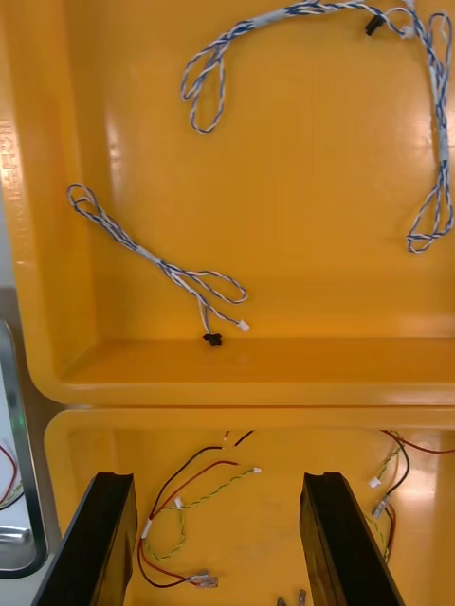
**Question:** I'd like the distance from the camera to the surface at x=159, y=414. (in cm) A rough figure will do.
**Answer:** 23

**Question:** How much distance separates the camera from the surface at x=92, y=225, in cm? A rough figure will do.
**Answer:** 27

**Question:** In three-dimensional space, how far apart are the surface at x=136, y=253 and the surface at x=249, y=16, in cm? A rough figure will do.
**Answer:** 17

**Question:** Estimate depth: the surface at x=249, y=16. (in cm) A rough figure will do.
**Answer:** 23

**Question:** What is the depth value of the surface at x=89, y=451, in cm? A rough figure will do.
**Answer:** 27

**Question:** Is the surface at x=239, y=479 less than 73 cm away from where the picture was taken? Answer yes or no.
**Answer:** yes

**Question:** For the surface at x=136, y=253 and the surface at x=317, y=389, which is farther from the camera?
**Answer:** surface at x=136, y=253

